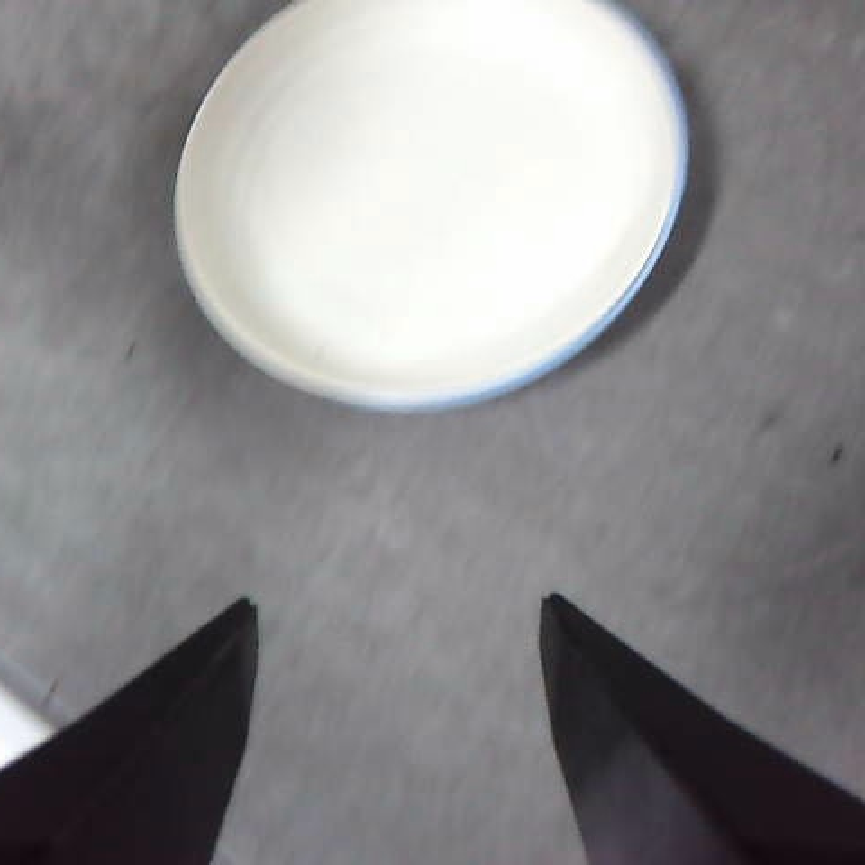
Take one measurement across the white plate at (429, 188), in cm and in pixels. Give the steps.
Actual span ≈ 20.3 cm
Edge pixels: (175, 204), (676, 204)
Apparent span = 676 - 175 = 501 px
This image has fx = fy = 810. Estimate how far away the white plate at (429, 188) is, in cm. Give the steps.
Distance from the camera = focal length × actual span / apparent span = 810 × 20.3 / 501 = 32.8 cm
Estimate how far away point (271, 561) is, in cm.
34.0
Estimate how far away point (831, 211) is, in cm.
30.7
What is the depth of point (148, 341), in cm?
38.6
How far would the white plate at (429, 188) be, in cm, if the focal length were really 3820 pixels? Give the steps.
Distance from the camera = focal length × actual span / apparent span = 3820 × 20.3 / 501 = 154.8 cm
